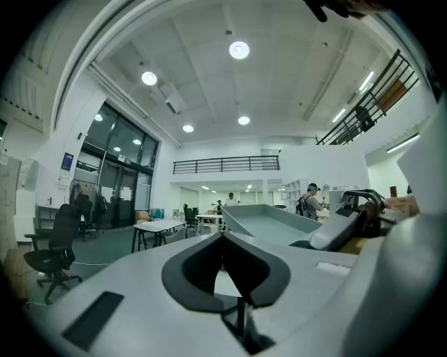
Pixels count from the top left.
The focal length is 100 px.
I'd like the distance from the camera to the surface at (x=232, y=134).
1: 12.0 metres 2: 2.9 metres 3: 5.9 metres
3
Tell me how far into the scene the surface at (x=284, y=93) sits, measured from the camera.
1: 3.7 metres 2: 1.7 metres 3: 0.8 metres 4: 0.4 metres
1
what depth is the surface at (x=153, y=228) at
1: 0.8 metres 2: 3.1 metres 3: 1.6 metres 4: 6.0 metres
3
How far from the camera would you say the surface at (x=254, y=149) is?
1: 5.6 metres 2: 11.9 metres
1
